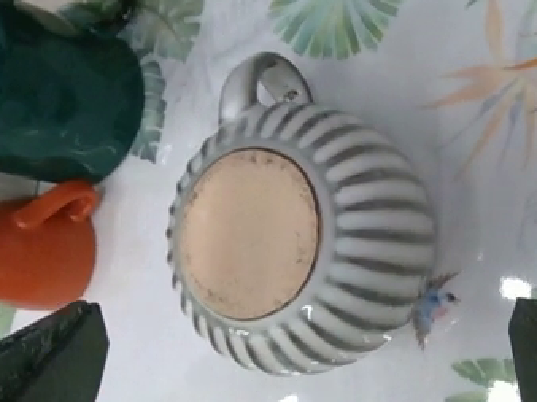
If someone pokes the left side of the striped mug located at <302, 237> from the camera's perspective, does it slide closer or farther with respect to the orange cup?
farther
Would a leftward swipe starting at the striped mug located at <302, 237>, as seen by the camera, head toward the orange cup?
yes
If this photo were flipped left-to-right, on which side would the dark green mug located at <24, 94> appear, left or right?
right
